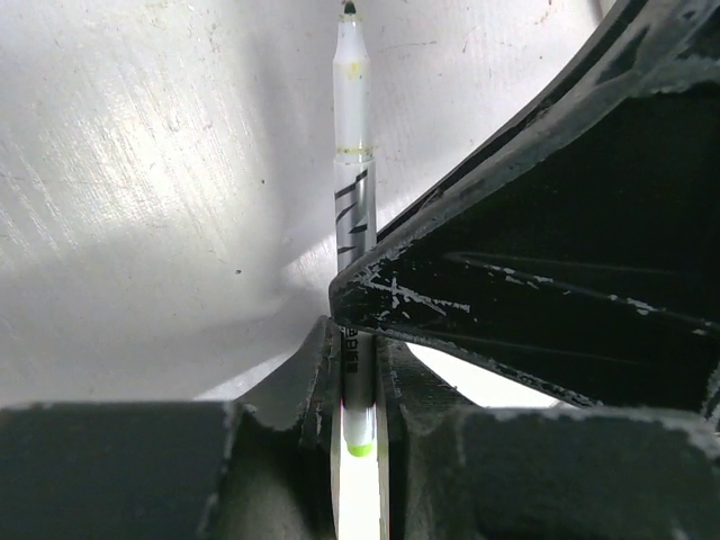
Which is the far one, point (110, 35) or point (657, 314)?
Point (110, 35) is the farther one.
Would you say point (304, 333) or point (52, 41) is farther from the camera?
Point (304, 333) is further.
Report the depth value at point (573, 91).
Roughly 0.075 m.
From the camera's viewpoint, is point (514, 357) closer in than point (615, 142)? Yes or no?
no
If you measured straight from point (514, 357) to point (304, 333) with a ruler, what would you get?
Close to 0.075 m.
